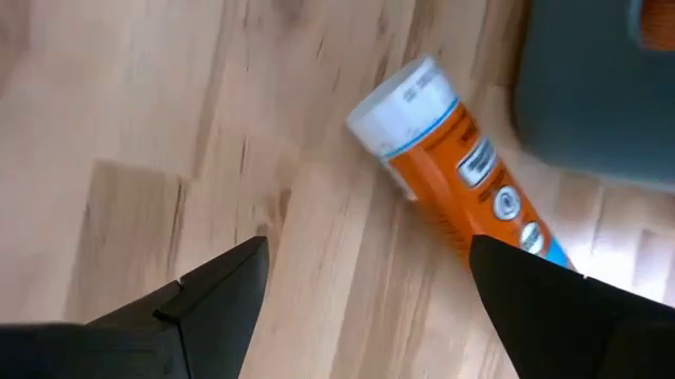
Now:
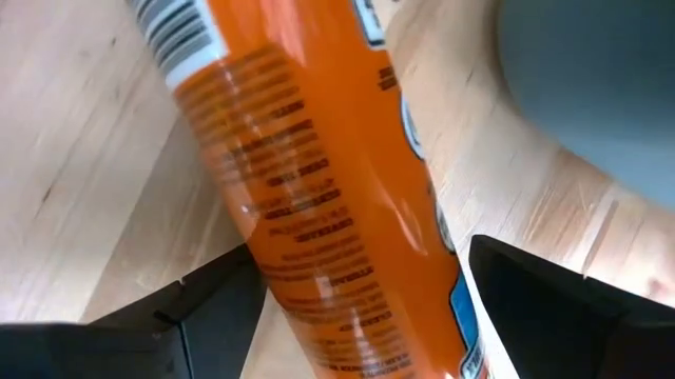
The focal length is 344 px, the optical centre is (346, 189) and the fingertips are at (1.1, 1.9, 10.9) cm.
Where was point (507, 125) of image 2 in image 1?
[532, 162]
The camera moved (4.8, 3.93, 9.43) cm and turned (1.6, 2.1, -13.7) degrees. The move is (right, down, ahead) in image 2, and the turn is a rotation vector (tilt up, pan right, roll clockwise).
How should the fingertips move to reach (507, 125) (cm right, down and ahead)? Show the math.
Same point in image 1: (532, 162)
Lens distortion: small
With the camera's turn undone = (532, 162) rotated by (-1.6, -2.1, 13.7) degrees = (516, 214)
Shift in y = 214 - 125 = 89 px
Pixels from centre = 214 - 189 = 25 px
Depth = (focal length * move down - pixels from centre * move ahead) / shift = (344 * 3.93 - 25 * 9.43) / 89 = (1351.92 - 235.75) / 89 = 1116.17 / 89 = 12.5 cm
Right of the camera = (x - centre x) * depth / focal length = (507 - 346) * 12.5 / 344 = 5.9 cm
Down from the camera = (y - centre y) * depth / focal length = (125 - 189) * 12.5 / 344 = -2.3 cm
From the fingertips = (right, down, depth) - fingertips = (5.9, -2.3, 12.5) - (1.1, 1.9, 10.9) = (4.8, -4.2, 1.6) cm
Between the fingers? no
